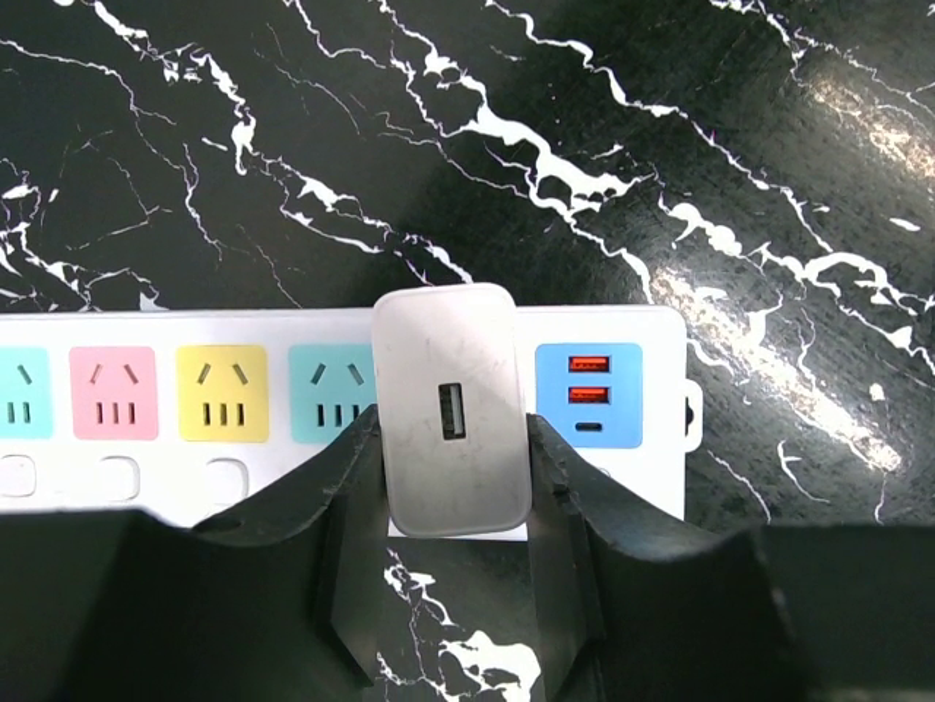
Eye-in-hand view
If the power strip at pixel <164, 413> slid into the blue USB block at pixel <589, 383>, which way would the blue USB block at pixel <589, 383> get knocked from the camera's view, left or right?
right
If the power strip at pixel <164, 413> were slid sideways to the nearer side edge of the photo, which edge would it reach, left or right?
left
